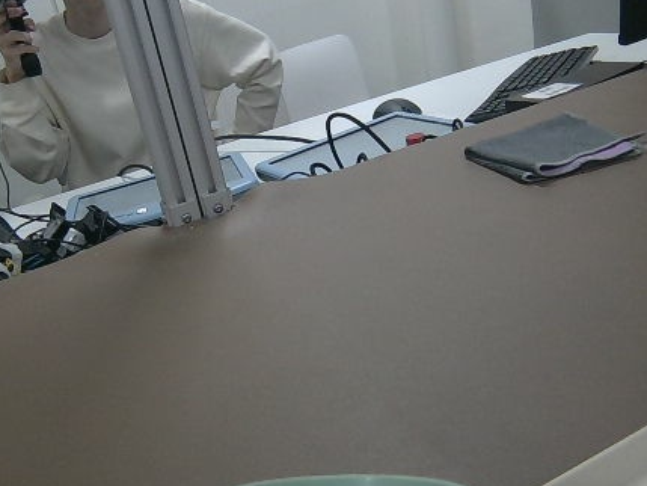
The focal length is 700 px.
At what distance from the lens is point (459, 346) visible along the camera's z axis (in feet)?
1.350

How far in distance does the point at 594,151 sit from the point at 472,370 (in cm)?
33.8

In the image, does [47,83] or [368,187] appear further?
[47,83]

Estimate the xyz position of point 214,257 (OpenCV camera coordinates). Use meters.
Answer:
(-0.094, 0.012, 0.605)

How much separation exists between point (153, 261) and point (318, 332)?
8.96 inches

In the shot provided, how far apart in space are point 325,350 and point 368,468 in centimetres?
11.3

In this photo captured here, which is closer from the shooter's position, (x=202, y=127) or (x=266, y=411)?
(x=266, y=411)

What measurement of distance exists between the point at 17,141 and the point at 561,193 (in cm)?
125.5

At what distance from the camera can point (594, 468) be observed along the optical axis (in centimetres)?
29.4

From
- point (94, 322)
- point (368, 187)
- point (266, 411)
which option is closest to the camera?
point (266, 411)

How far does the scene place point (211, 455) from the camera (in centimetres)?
36.1

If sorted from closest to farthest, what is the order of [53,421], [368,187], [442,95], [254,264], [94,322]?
[53,421] → [94,322] → [254,264] → [368,187] → [442,95]

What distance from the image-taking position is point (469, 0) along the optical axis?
99.16 inches

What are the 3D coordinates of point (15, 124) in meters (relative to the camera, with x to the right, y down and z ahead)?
(-0.657, -0.253, 1.482)

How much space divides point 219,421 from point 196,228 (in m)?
0.323

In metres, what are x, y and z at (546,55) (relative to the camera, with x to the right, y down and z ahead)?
(0.472, -0.398, 1.510)

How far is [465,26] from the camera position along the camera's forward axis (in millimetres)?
2635

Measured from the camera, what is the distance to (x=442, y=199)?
62.9 cm

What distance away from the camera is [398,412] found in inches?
14.34

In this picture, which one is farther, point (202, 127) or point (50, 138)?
point (50, 138)

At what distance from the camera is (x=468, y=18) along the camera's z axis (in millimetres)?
2583

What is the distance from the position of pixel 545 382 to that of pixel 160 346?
0.830ft

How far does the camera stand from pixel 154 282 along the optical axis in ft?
1.895
